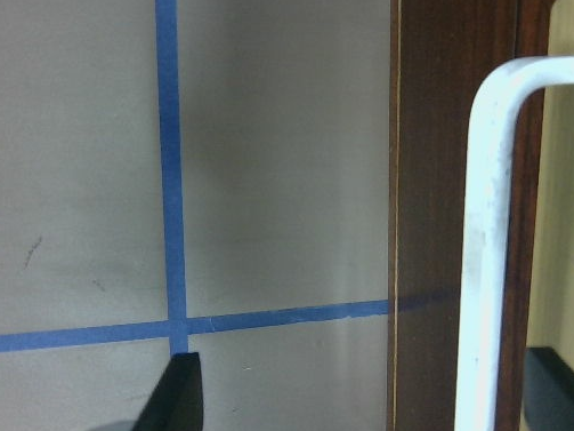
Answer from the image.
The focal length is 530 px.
Operator: From the wrist camera view, how far is the white bar handle @ column 483, row 261 from the fingertips?
1. 2 inches
2. 3 inches
Robot: 1
